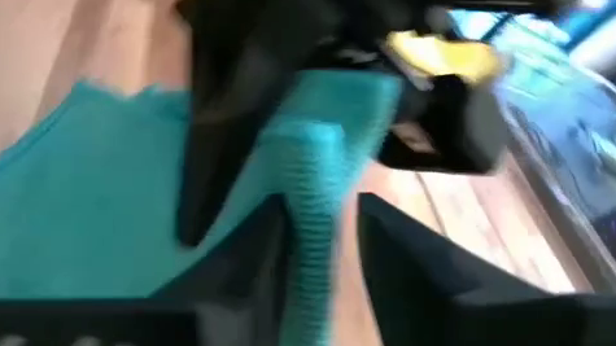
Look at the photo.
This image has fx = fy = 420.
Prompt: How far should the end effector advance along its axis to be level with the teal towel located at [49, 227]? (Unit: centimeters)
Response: Measured along the approach axis, the fingertips are short of the teal towel located at [49, 227] by 3.7cm.

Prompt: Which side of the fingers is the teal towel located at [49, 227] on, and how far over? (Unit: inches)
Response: I need to move sideways to line up with the teal towel located at [49, 227], and the move is 3.8in left.

